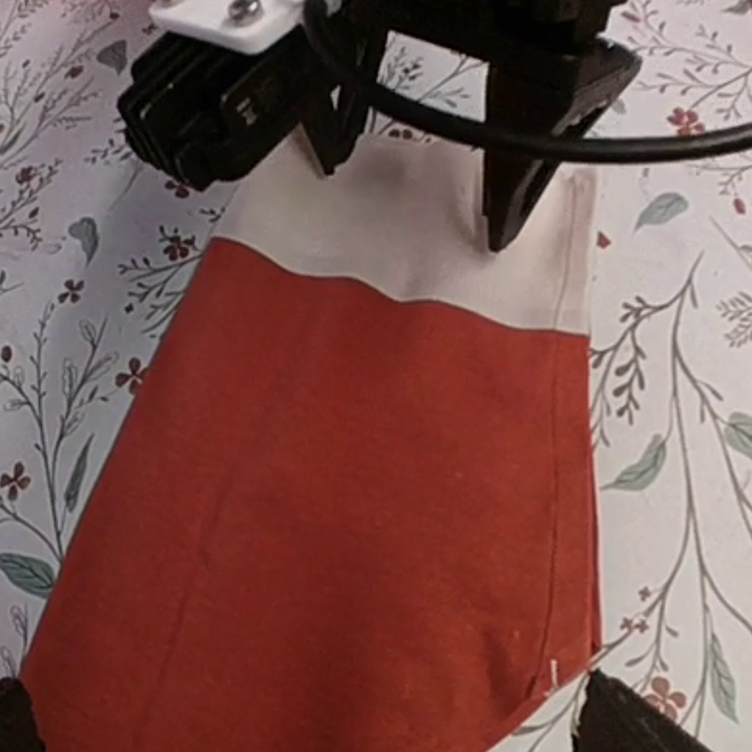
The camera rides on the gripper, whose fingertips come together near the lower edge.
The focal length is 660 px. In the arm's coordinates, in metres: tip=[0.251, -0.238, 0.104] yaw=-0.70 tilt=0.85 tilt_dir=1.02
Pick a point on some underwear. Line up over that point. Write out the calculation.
Underwear: pixel (324, 590)
Where the gripper would land: (364, 688)
Gap right in the image ≈ -0.012 m
Gap up in the image ≈ 0.031 m
Image right, in the arm's axes = (cos(yaw), sin(yaw)) = (cos(-0.70), sin(-0.70)) = (0.765, -0.644)
Image up, in the arm's axes = (-sin(yaw), cos(yaw)) = (0.644, 0.765)
Move = gap right · image right + gap up · image up = -0.012 · (0.765, -0.644) + 0.031 · (0.644, 0.765) = (0.011, 0.031) m
New position = tip + move = (0.251, -0.238) + (0.011, 0.031) = (0.262, -0.207) m
Length of the move = √(0.011² + 0.031²) = 0.033 m
Lined up before moving (within 0.02 m)? 0.033 ≥ 0.02, so no
